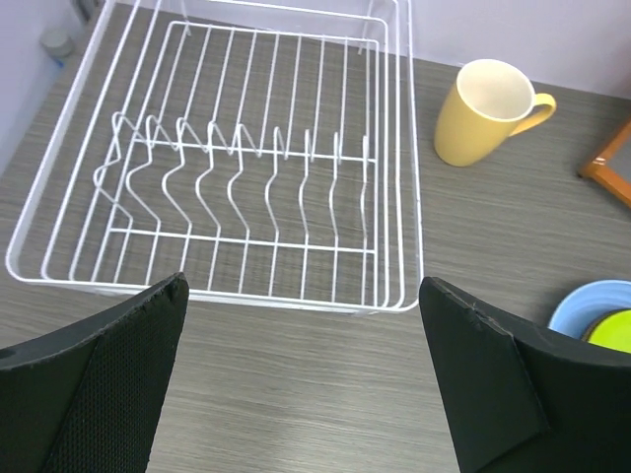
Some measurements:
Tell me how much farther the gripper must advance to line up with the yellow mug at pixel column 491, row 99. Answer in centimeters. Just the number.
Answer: 30.6
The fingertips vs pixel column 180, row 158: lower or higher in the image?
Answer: lower
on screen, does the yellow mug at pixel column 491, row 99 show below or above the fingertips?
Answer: above
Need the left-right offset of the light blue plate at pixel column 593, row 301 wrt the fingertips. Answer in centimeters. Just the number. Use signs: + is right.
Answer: 29.4
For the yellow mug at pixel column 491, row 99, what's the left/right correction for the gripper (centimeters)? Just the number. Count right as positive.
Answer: 19.9
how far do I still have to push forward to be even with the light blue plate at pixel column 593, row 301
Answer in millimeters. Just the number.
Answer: 122
